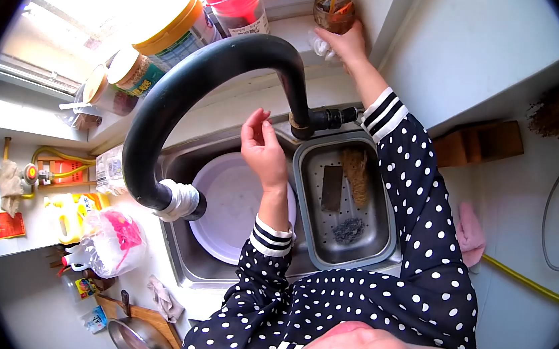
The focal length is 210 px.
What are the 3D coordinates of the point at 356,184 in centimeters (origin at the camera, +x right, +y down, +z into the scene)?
(19.4, 2.6, 49.6)

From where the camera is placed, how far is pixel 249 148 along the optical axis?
0.308 m

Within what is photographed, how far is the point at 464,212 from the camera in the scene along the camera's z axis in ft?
1.127

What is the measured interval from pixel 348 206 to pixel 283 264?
0.284m

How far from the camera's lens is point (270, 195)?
0.322 metres

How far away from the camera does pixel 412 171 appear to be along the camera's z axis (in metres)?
0.219

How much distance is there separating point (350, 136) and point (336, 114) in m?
0.099

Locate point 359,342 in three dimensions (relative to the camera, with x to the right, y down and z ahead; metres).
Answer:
(0.034, 0.072, 0.061)

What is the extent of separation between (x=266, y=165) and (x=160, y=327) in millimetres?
641

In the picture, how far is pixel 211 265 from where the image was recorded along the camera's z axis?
0.567 metres

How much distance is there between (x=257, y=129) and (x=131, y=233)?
43.2 cm

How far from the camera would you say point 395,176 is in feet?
0.805

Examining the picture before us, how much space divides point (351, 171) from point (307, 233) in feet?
0.637

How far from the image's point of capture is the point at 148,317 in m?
0.449

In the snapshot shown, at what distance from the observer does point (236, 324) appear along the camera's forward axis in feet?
0.671

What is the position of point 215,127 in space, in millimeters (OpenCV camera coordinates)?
(-162, -120, 491)

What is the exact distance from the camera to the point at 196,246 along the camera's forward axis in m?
0.589

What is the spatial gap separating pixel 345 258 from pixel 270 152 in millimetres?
395
